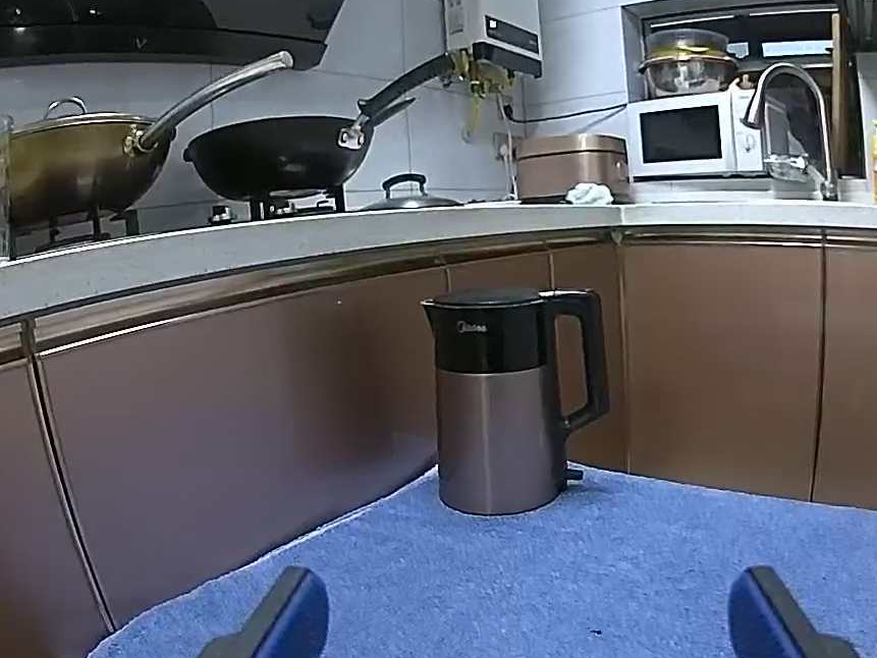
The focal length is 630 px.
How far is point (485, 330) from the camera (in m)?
0.65
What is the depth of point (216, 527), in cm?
57.4
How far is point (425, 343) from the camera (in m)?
0.83
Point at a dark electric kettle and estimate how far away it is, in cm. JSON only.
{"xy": [500, 423], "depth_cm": 67.9}
